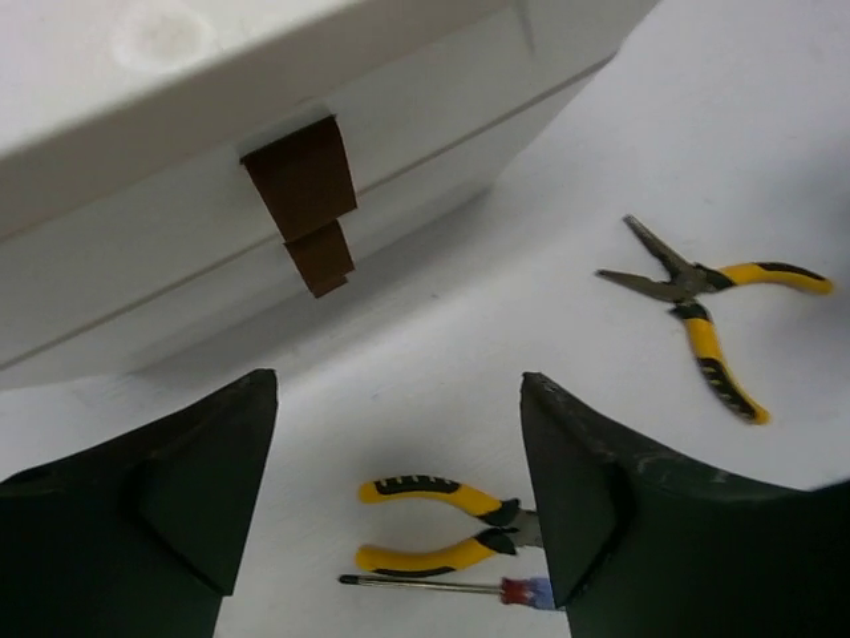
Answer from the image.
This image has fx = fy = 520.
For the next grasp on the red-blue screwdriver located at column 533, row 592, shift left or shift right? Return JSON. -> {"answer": "right"}
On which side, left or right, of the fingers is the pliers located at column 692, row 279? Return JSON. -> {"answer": "right"}
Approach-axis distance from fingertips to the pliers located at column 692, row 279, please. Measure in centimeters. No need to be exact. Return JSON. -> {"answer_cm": 16}
